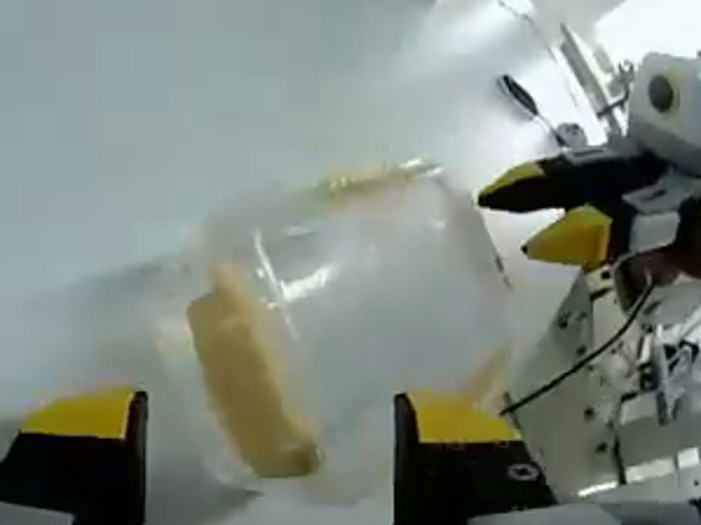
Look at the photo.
Work out how far pixel 617,188 is from the camera's viewpoint.
30 cm.
Camera-to-pixel 641,139 range?
29 cm.
please estimate depth for pixel 10,392
14 cm.
how far away is pixel 608,76 from the camera in this shot
356 cm.
please estimate depth for pixel 599,99
288 cm.
